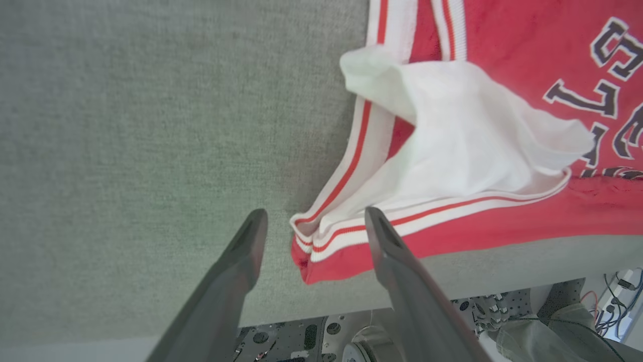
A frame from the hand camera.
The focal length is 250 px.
distance camera the point at (84, 96)
(Unit: metres) about 0.091m
In this picture, how far from the camera is the garment @ (477, 151) in metres? about 0.120m
Depth-wise, how much farther is the point at (559, 189) than the point at (147, 76) in metres? about 0.068m
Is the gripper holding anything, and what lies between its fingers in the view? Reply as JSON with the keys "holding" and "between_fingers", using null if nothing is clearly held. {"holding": null, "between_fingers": "corner of a red and white piece of fabric"}
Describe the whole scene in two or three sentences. A crumpled red jersey with white and red striped trim and dark lettering outlined in white lies on a plain grey surface, with white fabric showing across it. Two dark gripper fingers reach in from the bottom of the view, spread apart around a corner of the fabric. Beyond the edge of the surface, some metal parts and wires can be seen.
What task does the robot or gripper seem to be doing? Probably picking up or folding a jersey
Check whether the distance from the camera to the point at (398, 117) exceeds 0.05m. Reply YES or NO. YES
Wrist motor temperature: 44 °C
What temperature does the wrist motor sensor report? 44 °C
